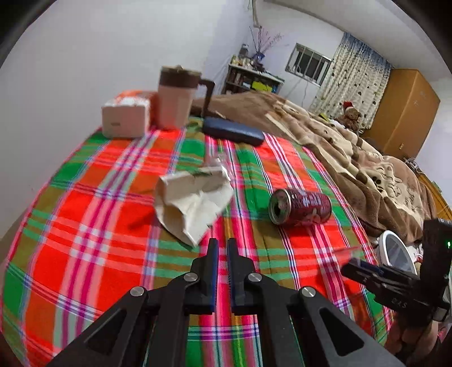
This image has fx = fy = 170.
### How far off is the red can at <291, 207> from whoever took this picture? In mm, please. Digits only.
194

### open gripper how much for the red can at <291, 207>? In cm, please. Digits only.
4.5

